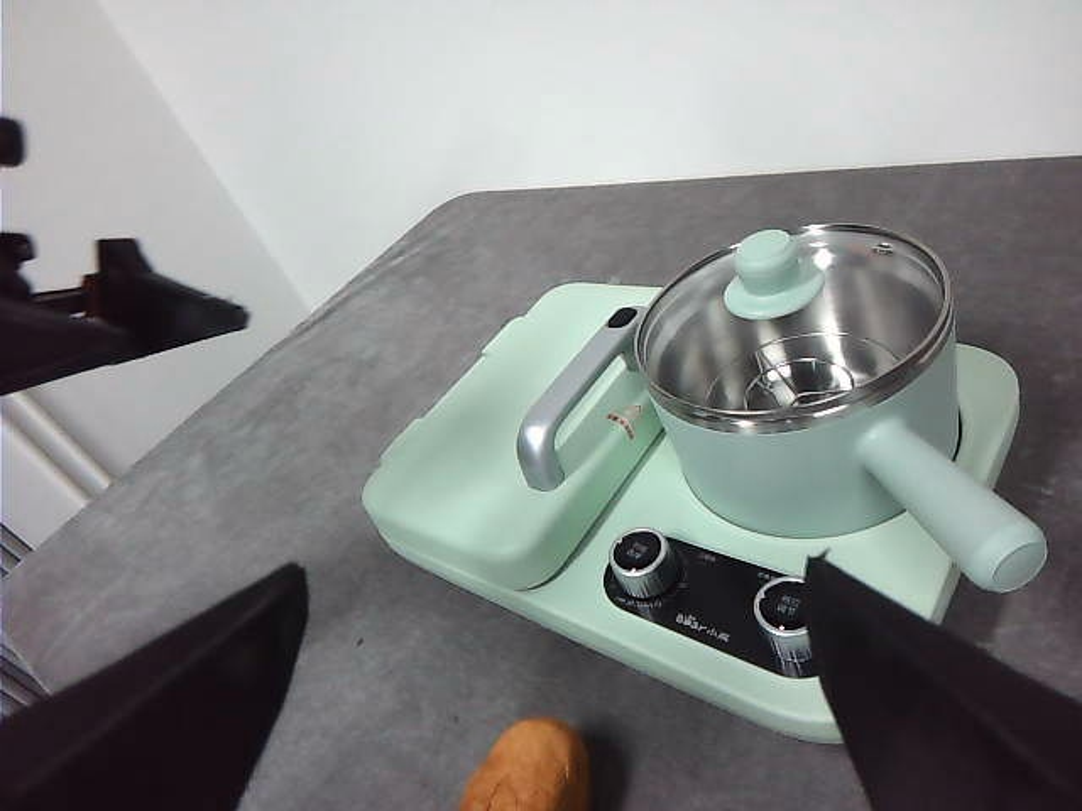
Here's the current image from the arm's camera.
> I'm wondering whether the mint-green knob is less wide than 0.1 m.
yes
> Give me the depth of the mint-green knob. Reply in plain English.
Depth: 0.374 m.
